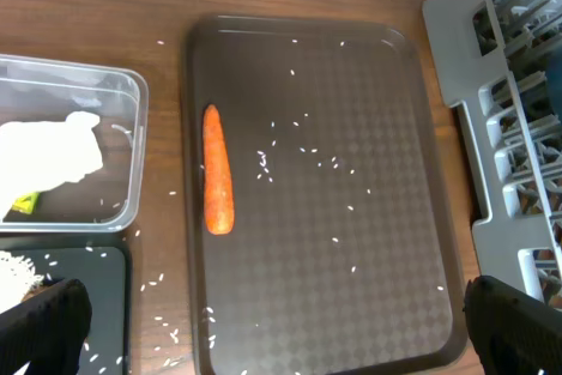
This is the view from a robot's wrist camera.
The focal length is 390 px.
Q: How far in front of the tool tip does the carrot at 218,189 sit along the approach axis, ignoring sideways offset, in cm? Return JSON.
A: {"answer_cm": 25.7}
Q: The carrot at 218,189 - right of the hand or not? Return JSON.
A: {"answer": false}
